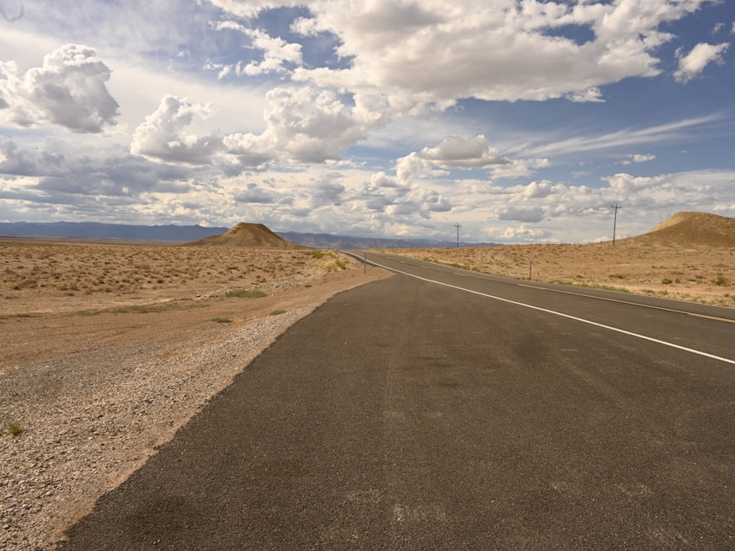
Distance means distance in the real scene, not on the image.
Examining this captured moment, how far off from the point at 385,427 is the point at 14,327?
16.5 meters

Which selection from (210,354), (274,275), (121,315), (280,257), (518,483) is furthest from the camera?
(280,257)

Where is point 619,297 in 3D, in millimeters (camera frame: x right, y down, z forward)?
(11714, 1024, 20816)

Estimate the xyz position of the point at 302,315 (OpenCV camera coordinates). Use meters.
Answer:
(-1.93, 1.19, 13.65)

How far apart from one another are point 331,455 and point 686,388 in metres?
5.23

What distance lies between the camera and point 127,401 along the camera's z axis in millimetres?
6385

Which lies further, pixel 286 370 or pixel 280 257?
pixel 280 257

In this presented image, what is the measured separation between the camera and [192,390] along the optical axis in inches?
261

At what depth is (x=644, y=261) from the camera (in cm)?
6337

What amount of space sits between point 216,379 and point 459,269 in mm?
39884

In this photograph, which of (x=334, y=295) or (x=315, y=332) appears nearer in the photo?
(x=315, y=332)

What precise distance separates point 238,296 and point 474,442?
2310cm

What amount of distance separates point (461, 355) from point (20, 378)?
8.46m

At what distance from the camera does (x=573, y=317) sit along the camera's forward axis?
13057 millimetres

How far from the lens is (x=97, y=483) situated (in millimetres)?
3995

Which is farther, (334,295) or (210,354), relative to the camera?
(334,295)

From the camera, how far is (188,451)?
15.0ft

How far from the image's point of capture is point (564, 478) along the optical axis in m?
3.90

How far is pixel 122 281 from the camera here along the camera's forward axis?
34425mm

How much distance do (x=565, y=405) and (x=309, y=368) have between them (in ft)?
13.0

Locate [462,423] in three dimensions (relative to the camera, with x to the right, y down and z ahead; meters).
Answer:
(1.08, 1.69, 5.15)

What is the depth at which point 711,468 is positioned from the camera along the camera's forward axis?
4068 millimetres

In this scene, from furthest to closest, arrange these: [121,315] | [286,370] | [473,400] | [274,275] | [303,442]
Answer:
[274,275] → [121,315] → [286,370] → [473,400] → [303,442]
